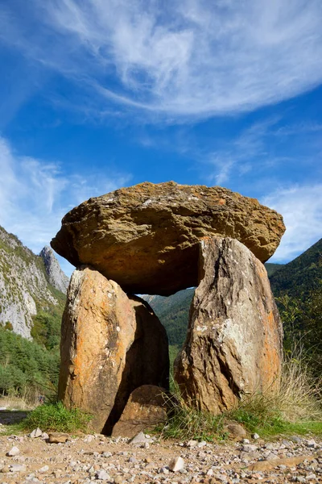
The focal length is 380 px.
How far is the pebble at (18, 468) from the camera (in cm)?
446.9
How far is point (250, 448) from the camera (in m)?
4.779
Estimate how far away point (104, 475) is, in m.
3.920
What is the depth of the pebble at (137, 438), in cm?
556.2
